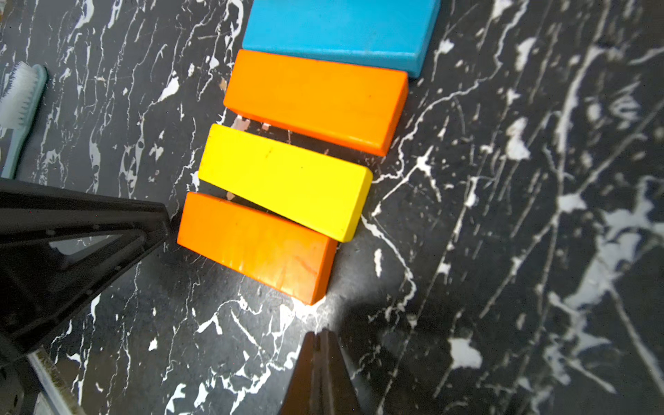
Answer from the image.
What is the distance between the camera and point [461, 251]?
about 90 millimeters
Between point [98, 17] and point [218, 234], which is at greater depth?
point [98, 17]
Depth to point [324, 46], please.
about 102 millimeters
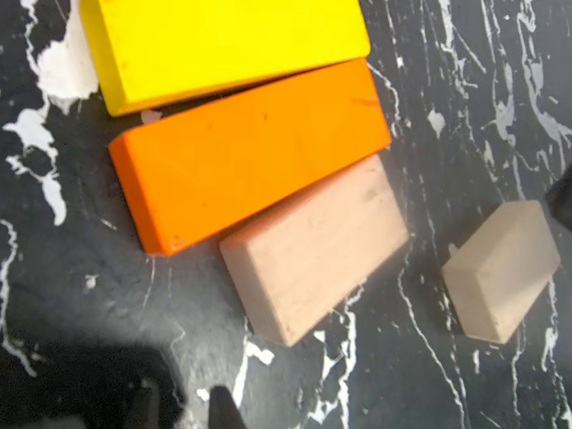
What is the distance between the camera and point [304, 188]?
about 120 millimeters
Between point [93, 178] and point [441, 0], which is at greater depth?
point [441, 0]
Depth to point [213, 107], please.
about 95 millimeters
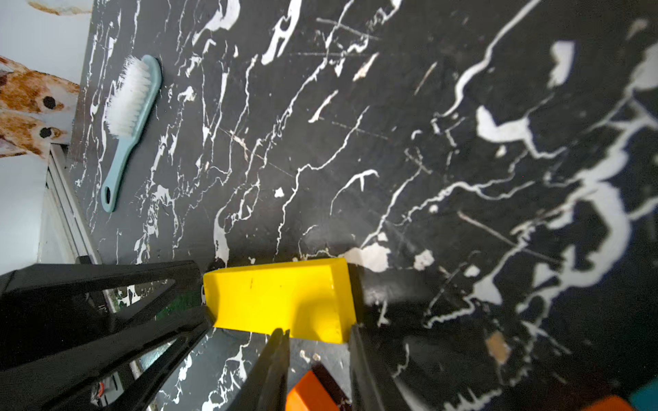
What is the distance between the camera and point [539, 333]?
about 70 millimeters
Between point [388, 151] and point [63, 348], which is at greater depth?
point [63, 348]
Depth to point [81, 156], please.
about 289 millimeters
